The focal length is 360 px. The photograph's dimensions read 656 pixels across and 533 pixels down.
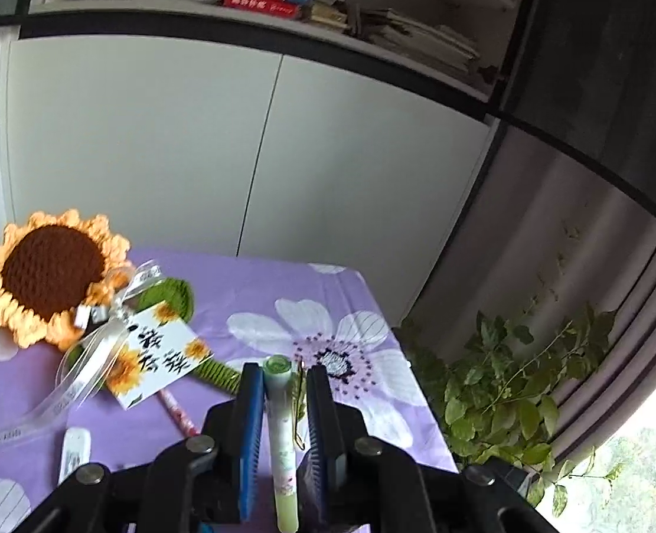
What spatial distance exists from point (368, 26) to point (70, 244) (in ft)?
2.59

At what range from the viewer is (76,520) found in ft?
0.14

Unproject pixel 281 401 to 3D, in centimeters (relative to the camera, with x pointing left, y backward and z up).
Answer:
(1.6, -12.0, -4.7)

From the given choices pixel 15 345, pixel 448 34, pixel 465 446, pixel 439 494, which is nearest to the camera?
pixel 439 494

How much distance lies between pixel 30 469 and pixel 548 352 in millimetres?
814

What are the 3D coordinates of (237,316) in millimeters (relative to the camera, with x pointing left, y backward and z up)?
(113, -445, -62)

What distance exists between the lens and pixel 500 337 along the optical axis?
0.62 metres

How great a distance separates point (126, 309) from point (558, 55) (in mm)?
930

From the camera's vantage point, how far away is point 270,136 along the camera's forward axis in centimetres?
65.4

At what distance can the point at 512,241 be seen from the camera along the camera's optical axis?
0.80 metres

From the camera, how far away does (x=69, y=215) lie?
38.9 centimetres

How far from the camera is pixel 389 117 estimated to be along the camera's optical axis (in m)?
0.70

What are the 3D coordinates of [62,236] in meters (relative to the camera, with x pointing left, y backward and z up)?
(0.295, -0.328, 0.038)

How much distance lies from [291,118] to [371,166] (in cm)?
20.4

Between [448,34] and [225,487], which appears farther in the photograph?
[448,34]

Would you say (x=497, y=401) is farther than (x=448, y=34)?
No

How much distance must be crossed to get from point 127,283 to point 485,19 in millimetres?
1001

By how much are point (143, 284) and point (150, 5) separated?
49.3cm

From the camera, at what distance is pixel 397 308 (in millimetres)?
1060

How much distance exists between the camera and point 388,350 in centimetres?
48.0

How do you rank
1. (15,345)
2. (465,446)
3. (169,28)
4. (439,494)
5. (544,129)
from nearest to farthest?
(439,494) < (15,345) < (169,28) < (465,446) < (544,129)

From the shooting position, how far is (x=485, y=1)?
26.04 inches

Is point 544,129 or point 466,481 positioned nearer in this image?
point 466,481
